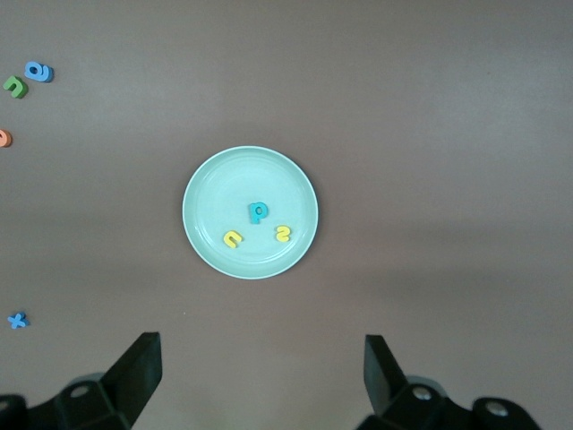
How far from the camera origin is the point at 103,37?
19.20 inches

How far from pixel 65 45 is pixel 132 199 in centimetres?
23.6

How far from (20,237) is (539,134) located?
2.660ft

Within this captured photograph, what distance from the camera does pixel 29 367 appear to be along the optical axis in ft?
1.949

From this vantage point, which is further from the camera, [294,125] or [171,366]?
[171,366]

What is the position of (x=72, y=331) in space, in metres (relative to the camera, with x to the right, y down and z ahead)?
(-0.366, 0.193, 0.579)

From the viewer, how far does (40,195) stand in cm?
53.4

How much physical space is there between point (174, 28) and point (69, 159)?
9.90 inches

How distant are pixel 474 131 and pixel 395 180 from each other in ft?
0.437

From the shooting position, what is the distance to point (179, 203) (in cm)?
53.2

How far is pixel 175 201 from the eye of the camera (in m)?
0.531

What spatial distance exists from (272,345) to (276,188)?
0.860 ft

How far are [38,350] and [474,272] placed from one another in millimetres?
736

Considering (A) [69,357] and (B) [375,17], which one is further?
(A) [69,357]

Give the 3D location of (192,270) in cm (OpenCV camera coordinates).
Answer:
(-15.4, 8.6, 55.2)

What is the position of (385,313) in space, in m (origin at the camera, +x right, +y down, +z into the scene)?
(0.156, 0.156, 0.559)

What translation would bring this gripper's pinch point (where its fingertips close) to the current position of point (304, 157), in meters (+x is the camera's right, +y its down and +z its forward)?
(0.035, -0.147, 0.350)

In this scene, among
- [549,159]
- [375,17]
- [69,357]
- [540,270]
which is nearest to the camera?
[375,17]

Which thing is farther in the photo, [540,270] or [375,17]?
[540,270]

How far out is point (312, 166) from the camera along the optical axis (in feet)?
1.693

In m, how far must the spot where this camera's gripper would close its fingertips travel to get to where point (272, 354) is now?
0.448

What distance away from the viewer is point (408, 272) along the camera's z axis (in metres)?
0.545

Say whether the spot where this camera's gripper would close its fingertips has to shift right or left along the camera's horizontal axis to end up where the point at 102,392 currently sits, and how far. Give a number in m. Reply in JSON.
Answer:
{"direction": "left", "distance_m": 0.048}

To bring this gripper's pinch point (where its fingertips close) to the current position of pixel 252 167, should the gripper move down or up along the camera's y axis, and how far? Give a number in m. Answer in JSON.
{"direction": "up", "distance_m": 0.132}

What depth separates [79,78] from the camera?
499 millimetres

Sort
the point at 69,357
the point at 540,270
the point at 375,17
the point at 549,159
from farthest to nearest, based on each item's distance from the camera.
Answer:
the point at 69,357
the point at 540,270
the point at 549,159
the point at 375,17

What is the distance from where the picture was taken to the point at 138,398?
0.414 ft
